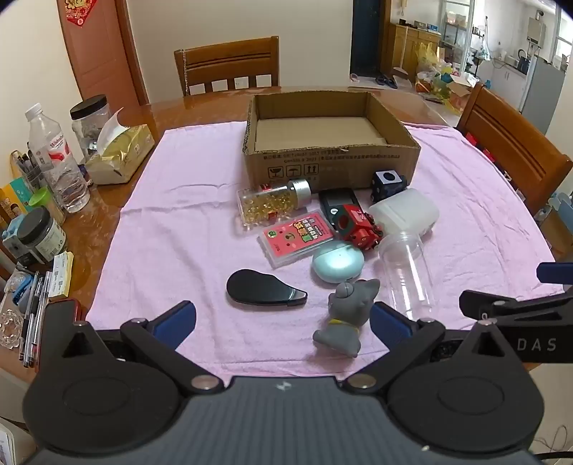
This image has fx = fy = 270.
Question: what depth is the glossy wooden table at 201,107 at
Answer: That's 62.6 centimeters.

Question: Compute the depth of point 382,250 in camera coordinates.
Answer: Roughly 28.5 centimeters.

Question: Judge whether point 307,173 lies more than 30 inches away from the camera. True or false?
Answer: False.

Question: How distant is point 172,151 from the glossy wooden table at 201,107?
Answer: I get 22.7 centimeters.

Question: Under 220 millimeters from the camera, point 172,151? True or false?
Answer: False.

